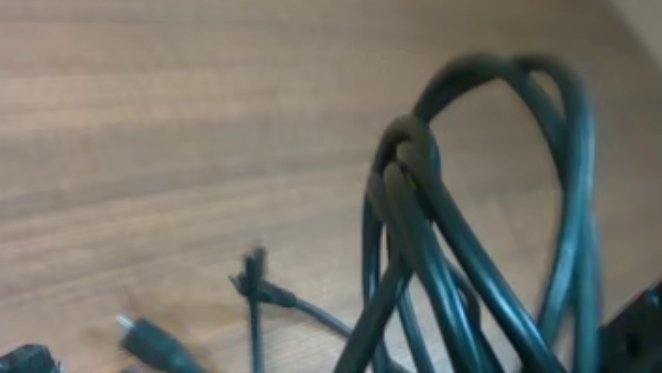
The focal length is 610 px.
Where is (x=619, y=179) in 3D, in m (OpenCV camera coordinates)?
(0.301, -0.008, 0.618)

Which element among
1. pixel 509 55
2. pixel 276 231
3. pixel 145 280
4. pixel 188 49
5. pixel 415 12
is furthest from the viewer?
pixel 509 55

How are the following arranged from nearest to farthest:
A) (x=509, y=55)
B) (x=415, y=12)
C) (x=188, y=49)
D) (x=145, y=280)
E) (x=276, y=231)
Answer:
(x=145, y=280) < (x=276, y=231) < (x=188, y=49) < (x=415, y=12) < (x=509, y=55)

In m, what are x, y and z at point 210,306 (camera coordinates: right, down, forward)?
(-0.067, 0.067, 0.346)

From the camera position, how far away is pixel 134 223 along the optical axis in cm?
35.0

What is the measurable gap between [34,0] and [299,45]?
0.632ft

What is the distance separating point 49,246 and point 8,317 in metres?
0.041

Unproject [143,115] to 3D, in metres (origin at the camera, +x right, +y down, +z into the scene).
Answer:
(-0.119, -0.046, 0.391)

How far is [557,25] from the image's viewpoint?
2.424 ft

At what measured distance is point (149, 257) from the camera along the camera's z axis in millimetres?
343

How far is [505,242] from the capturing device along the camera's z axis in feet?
1.589

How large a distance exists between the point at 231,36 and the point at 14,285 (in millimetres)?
241

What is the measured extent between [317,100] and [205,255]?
0.548 feet

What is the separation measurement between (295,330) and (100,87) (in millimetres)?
195

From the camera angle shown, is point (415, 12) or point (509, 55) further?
point (509, 55)

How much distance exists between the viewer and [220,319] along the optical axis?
0.344 m

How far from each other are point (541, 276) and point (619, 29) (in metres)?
0.509

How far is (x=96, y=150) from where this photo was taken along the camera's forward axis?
14.30 inches

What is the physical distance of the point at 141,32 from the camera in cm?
42.5

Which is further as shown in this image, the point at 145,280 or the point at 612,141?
the point at 612,141

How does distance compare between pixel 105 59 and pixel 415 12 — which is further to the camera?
pixel 415 12

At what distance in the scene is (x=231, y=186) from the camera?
0.394m

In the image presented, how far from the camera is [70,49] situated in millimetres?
392
